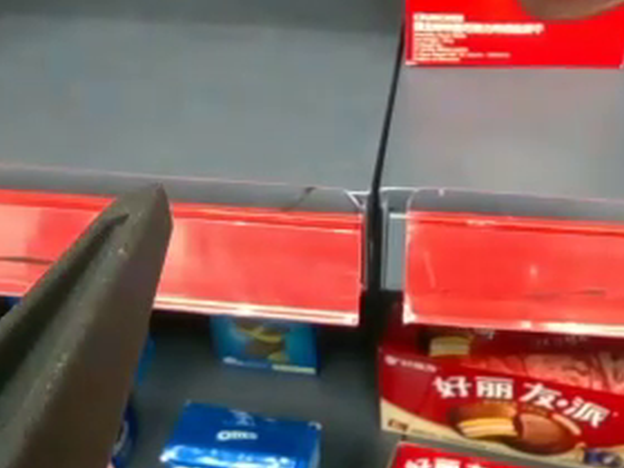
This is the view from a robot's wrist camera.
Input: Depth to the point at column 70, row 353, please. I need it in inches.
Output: 3.6 inches.
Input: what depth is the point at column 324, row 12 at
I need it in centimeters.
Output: 34.5 centimeters.
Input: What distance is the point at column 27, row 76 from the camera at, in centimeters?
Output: 31.6 centimeters.
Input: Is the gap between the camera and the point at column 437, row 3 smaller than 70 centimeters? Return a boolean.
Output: True
